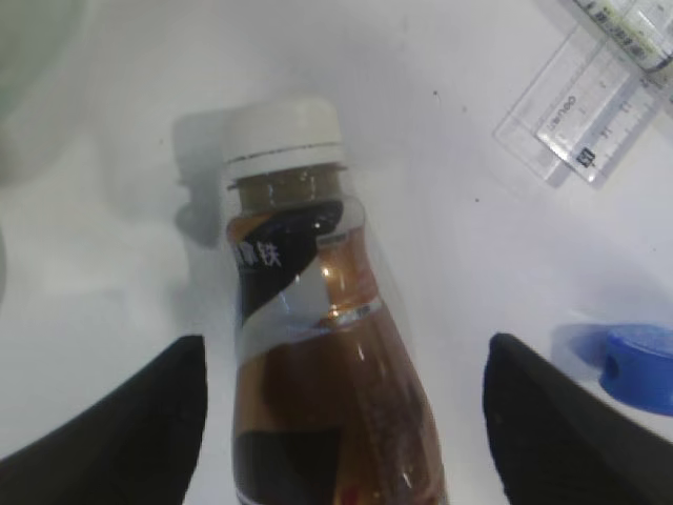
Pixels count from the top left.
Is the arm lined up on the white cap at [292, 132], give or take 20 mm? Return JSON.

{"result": false}

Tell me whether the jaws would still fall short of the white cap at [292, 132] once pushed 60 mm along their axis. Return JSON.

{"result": false}

